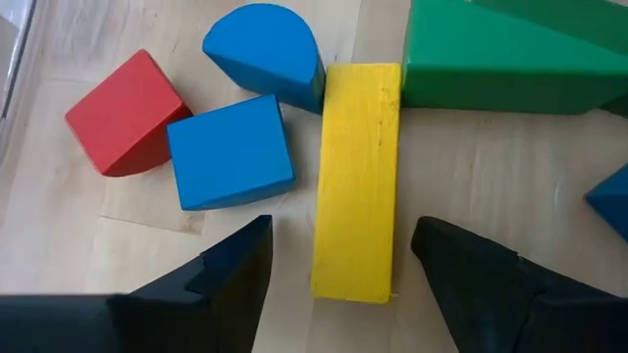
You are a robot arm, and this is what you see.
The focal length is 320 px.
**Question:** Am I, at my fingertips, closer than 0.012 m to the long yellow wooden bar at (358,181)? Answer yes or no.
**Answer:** No.

